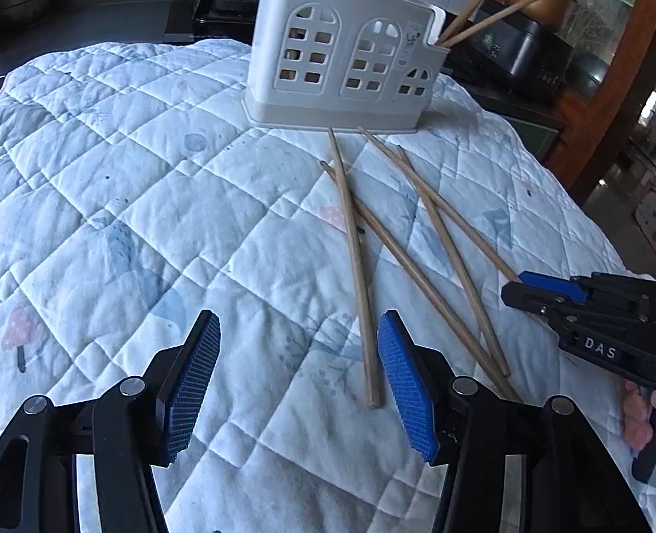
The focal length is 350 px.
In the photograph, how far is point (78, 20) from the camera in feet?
1.582

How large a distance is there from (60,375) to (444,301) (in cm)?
21.8

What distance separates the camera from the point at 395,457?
14.8 cm

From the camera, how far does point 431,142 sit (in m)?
0.359

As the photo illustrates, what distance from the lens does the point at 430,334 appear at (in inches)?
7.85

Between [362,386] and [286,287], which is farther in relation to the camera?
[286,287]

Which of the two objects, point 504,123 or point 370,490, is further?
point 504,123

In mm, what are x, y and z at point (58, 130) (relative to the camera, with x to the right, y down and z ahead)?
(-234, -113, 222)

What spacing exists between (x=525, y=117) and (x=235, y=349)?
37.55 inches

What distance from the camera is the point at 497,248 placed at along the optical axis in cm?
27.4

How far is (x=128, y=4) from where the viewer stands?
1.978 ft

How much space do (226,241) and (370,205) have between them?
0.370 ft

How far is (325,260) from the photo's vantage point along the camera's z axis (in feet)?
0.701

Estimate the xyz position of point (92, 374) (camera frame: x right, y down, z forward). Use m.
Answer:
(-0.107, 0.054, 0.131)

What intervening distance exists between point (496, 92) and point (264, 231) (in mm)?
831

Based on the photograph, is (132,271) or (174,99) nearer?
(132,271)

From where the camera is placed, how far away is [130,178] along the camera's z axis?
212 mm

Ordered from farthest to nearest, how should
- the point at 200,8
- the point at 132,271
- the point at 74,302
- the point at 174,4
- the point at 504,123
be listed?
the point at 174,4
the point at 200,8
the point at 504,123
the point at 132,271
the point at 74,302

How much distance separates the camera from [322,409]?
15.6cm

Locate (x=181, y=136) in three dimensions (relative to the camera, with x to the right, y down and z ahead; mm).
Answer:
(-120, -106, 256)

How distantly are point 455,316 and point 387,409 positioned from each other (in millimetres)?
76

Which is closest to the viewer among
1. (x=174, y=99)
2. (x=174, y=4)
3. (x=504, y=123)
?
(x=174, y=99)

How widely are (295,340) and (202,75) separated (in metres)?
0.324
